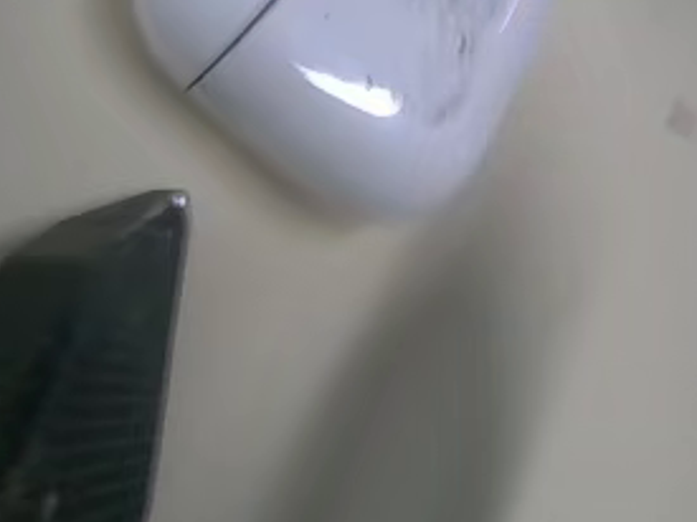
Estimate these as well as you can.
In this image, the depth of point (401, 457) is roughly 109 mm.
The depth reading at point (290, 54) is 95 mm.
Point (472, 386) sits 116 mm from the camera.
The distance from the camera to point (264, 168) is 107 mm.
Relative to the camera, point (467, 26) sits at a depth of 108 mm.
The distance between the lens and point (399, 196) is 103 mm.
